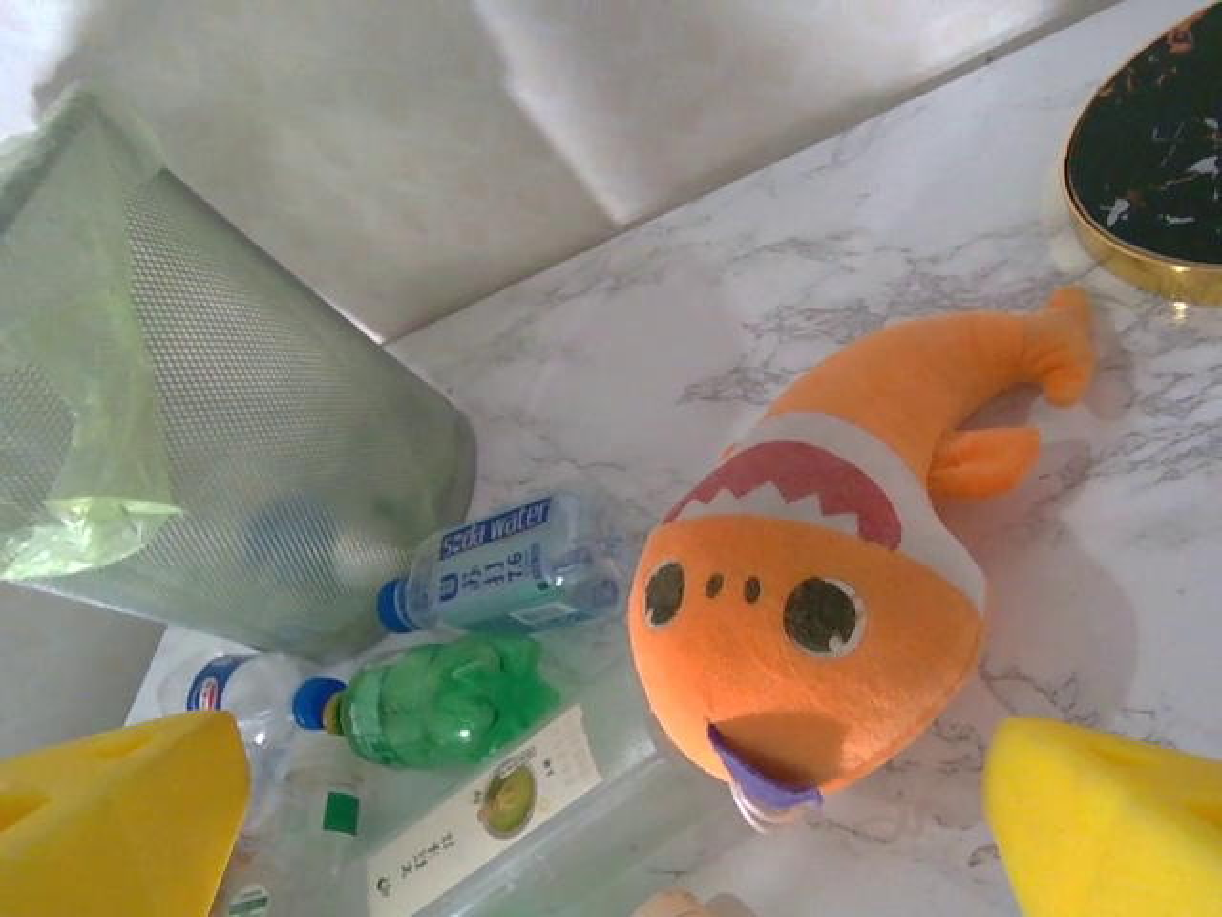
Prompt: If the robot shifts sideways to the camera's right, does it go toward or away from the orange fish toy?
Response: toward

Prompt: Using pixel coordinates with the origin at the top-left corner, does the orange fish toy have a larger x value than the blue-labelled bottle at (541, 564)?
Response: yes

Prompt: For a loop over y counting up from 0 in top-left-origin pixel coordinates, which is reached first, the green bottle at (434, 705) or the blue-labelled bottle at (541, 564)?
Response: the blue-labelled bottle

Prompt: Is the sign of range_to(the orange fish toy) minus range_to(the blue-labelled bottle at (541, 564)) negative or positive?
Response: negative

